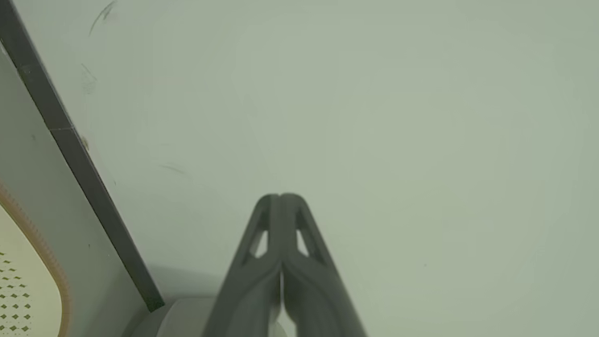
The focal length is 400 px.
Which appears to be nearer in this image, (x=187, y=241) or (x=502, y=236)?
(x=502, y=236)

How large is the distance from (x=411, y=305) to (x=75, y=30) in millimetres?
709

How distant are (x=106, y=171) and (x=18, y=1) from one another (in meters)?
0.292

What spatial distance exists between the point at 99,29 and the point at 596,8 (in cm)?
58.6

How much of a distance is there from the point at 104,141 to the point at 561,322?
2.773 ft

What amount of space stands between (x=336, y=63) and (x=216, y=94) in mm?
175

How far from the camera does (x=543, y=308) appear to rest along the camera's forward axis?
71.0 centimetres

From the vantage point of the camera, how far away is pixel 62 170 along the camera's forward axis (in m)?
0.622

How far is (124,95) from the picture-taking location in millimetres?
565

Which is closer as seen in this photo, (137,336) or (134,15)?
(134,15)

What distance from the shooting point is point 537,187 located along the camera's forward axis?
569mm

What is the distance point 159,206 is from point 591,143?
66.9 cm

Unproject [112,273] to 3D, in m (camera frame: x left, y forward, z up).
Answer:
(0.359, 0.748, -0.202)

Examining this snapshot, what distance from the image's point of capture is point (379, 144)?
1.889ft

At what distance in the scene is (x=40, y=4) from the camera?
48.4 cm

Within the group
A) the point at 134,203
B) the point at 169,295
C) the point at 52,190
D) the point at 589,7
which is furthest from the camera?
the point at 169,295

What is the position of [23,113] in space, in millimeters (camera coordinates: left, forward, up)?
(399, 545, 79)

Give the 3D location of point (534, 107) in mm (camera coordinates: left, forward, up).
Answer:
(-291, 490, 76)

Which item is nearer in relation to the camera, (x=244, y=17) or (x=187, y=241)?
(x=244, y=17)

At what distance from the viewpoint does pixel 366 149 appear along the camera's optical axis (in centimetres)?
58.5

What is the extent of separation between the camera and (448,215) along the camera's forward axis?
61.9 cm

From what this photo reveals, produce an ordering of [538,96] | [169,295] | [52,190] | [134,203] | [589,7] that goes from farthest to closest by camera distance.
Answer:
[169,295] > [134,203] > [52,190] > [538,96] > [589,7]

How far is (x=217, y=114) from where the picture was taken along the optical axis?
57.1 cm
